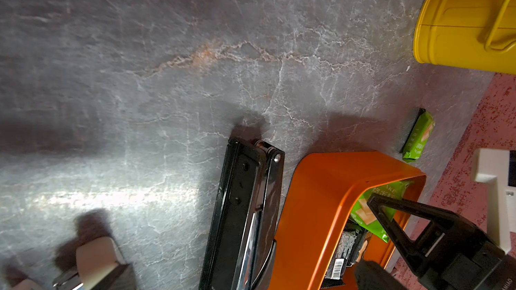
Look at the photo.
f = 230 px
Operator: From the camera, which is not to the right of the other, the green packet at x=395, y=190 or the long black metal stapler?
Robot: the long black metal stapler
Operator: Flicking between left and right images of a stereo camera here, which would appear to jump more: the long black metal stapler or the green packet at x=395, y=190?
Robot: the long black metal stapler
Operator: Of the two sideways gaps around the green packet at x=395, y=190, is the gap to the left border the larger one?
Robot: yes
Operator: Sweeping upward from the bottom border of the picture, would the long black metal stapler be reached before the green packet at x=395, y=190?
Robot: yes
